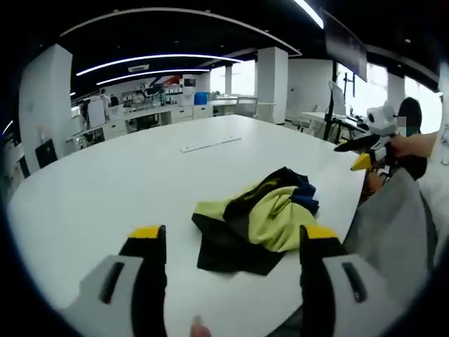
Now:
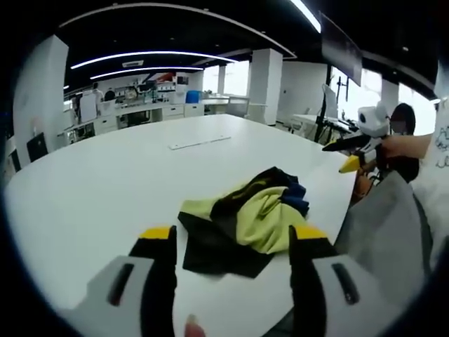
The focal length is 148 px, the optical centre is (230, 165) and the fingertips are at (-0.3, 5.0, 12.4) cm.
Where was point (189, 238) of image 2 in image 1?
[202, 238]
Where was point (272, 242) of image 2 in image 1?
[283, 241]
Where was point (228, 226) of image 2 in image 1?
[239, 226]
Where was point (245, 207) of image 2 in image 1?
[257, 207]
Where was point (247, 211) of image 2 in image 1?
[258, 211]
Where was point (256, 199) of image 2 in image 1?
[267, 199]
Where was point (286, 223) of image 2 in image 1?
[297, 222]
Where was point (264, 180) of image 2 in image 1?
[274, 180]
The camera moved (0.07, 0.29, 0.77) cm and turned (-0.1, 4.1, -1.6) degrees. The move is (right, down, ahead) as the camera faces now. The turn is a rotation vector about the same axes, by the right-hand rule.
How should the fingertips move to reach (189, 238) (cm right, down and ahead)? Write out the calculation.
In image 1: (202, 238)
Lens distortion: too large to triangulate
Depth: about 21.3 cm
Right of the camera: about -6.8 cm
Down from the camera: about 11.9 cm
Offset = (right, down, depth) - fingertips = (-6.8, 11.9, 21.3) - (-0.3, 5.0, 12.4) = (-6.5, 6.9, 8.9) cm
Between the fingers? no
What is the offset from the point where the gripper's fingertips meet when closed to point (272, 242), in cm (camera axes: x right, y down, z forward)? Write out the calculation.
In image 1: (283, 241)
Lens distortion: too large to triangulate
Depth: about 20.8 cm
Right of the camera: about 6.7 cm
Down from the camera: about 12.4 cm
Offset = (right, down, depth) - fingertips = (6.7, 12.4, 20.8) - (-0.3, 5.0, 12.4) = (7.0, 7.4, 8.4) cm
Between the fingers? no
